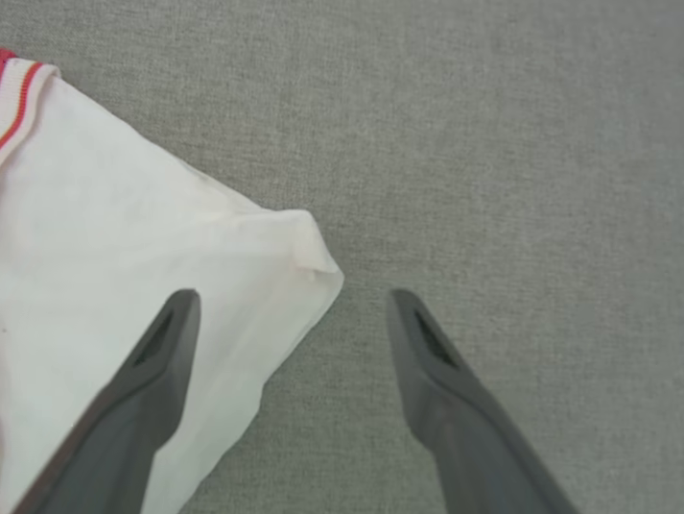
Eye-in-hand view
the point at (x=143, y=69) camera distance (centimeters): 17
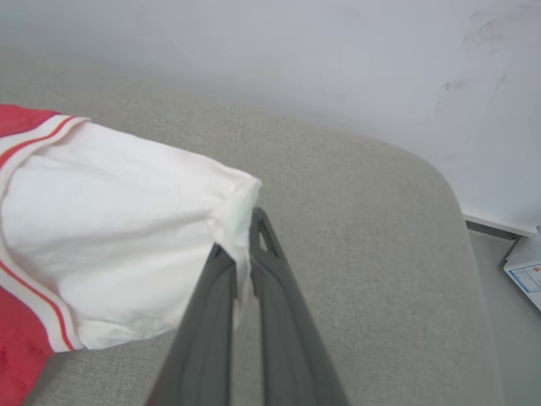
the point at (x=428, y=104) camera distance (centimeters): 48
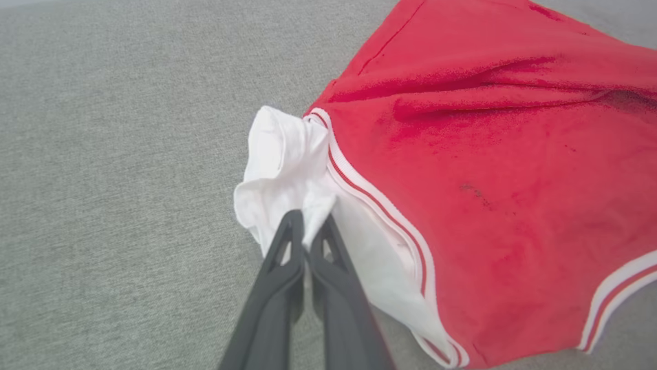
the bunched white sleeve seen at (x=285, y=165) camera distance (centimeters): 15
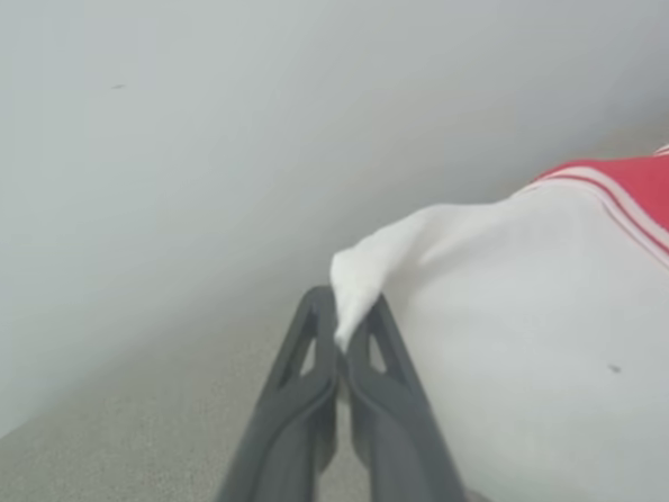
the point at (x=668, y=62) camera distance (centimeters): 61
